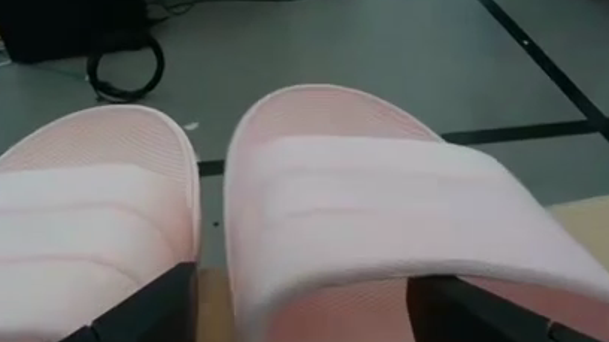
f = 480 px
The 3D distance between the spot at <355, 181> and the spot at <393, 45> comes to 2.30 meters.
The 3D distance between the spot at <476, 91> and the spot at <17, 18> comes to 1.91 meters.
The 3D distance between the spot at <430, 265> and the spot at <123, 90> comes to 2.02 meters.
